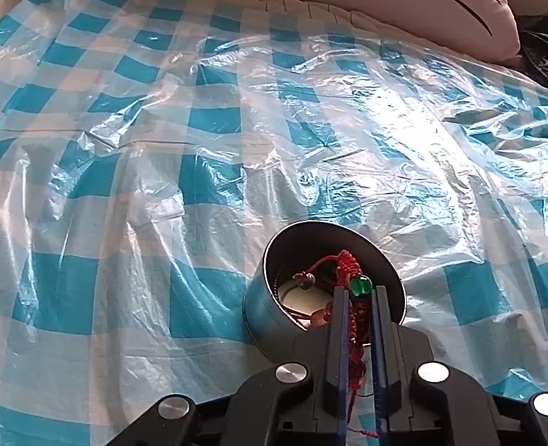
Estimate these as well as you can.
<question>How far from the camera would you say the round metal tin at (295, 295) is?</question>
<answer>Approx. 26.6 centimeters</answer>
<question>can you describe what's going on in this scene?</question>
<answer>a dark gripper reaches in from the bottom of the view toward a round metallic container with a beaded red cord at its opening. everything rests on a shiny, wrinkled plastic covering with a blue and white check pattern. something pinkish and rounded sits at the top edge.</answer>
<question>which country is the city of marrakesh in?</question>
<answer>marrakesh is in morocco.</answer>
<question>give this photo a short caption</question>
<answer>gripper lifting a beaded red cord</answer>
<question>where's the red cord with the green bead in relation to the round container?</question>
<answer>it's hanging partly in the container and over its rim, right by the gripper.</answer>
